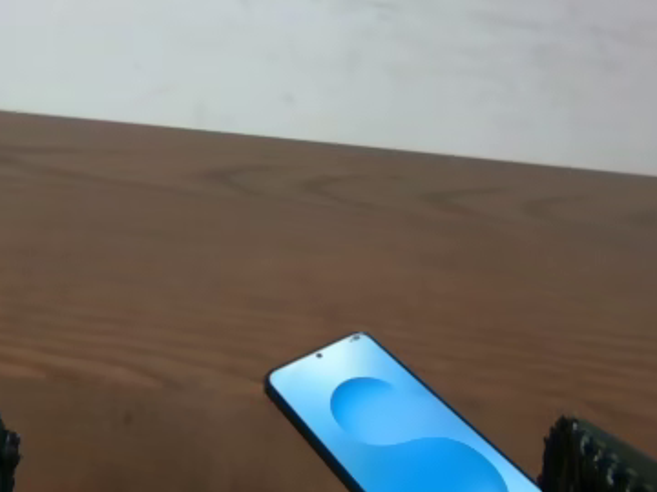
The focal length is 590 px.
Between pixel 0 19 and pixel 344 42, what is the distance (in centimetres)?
32.5

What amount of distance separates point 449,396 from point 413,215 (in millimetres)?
206

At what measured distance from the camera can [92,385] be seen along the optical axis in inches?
11.75

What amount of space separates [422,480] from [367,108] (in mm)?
409

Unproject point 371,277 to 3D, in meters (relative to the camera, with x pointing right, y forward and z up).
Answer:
(0.029, 0.426, -0.023)

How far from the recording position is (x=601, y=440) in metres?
0.085

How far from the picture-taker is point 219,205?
47.7 centimetres

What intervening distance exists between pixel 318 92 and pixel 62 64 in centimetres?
25.2

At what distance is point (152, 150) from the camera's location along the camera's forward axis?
54.3 centimetres

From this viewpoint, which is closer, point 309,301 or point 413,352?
point 413,352

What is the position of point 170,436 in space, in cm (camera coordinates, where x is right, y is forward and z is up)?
(-7.6, 28.2, -9.2)

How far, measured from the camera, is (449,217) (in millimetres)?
518

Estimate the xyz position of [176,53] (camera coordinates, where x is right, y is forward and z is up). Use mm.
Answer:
(-148, 560, 186)

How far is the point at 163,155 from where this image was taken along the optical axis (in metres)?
0.536

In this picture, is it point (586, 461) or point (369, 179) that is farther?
point (369, 179)

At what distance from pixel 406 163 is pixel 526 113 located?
5.38 inches

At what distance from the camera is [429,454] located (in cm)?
29.3

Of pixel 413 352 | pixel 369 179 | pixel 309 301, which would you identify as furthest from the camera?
pixel 369 179

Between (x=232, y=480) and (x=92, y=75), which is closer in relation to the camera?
(x=232, y=480)

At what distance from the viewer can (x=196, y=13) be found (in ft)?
1.783

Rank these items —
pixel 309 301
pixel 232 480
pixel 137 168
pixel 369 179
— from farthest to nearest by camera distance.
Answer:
pixel 369 179 > pixel 137 168 > pixel 309 301 > pixel 232 480

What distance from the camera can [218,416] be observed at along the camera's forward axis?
29.7 centimetres

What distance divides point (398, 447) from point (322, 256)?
0.175 metres
